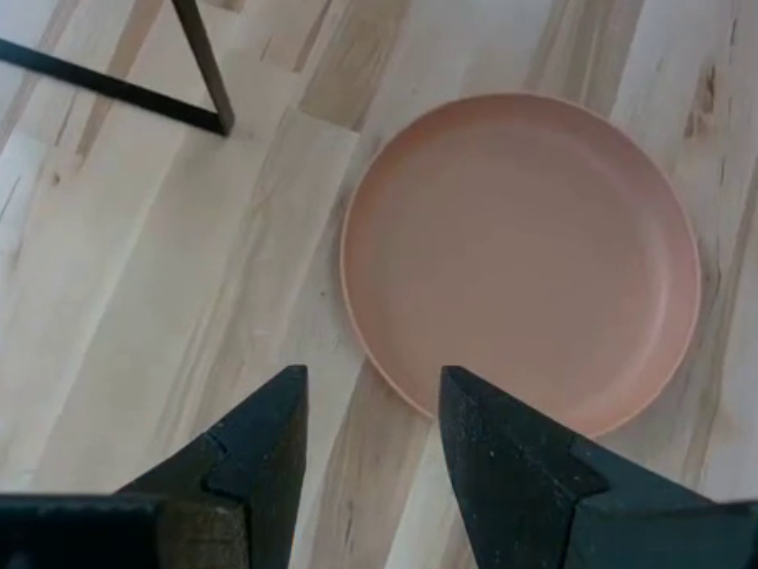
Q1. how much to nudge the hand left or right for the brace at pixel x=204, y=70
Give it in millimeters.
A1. Close to 65 mm to the left.

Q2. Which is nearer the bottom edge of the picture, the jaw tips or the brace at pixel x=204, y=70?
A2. The jaw tips are nearer the bottom of the picture than the brace at pixel x=204, y=70.

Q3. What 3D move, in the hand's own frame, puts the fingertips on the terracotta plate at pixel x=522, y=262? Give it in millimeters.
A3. The gripper should go 94 mm to the right, 27 mm down and 187 mm forward.

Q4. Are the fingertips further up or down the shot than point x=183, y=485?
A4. In the shot, the fingertips appear further up.

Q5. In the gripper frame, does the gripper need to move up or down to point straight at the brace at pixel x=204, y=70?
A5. To aim directly at the brace at pixel x=204, y=70, the end effector must shift, in its own frame, up.

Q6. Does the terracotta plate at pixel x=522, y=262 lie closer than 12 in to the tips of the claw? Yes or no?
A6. yes

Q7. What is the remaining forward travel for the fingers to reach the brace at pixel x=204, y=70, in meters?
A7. Looks like 0.150 m.

